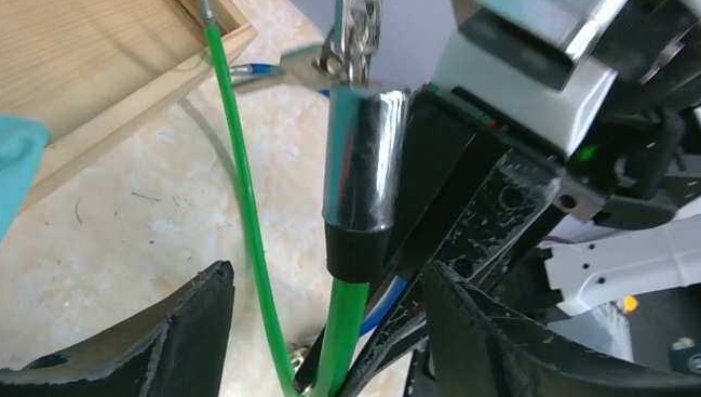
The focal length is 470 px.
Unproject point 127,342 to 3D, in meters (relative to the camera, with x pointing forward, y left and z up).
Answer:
(0.081, 0.040, -0.026)

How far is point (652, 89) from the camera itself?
19.6cm

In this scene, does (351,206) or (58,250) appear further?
(58,250)

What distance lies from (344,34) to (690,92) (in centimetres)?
18.5

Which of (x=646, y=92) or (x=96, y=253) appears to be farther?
(x=96, y=253)

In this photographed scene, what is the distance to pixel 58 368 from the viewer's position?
6.4 cm

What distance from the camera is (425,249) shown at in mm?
180

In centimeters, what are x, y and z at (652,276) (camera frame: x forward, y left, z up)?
(43.9, -27.8, -7.2)

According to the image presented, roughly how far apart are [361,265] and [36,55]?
0.355 meters

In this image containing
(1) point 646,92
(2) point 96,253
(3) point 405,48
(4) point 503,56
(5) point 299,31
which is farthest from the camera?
(3) point 405,48

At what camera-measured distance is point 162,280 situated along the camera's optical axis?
36.2 cm

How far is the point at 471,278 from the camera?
174 millimetres

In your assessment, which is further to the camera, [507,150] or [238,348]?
[238,348]

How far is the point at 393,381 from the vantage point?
49.4 cm

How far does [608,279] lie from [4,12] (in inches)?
22.56

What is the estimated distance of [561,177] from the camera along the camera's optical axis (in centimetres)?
16.0

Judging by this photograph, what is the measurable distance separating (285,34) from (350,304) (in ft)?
1.682

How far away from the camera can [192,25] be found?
1.560 ft

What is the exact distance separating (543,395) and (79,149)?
0.321 m

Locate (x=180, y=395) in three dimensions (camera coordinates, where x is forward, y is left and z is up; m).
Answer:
(0.088, 0.033, -0.038)

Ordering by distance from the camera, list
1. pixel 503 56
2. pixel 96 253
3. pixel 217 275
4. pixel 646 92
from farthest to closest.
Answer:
1. pixel 96 253
2. pixel 646 92
3. pixel 503 56
4. pixel 217 275

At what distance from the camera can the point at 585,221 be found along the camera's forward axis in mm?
171

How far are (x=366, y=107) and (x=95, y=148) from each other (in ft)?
0.911
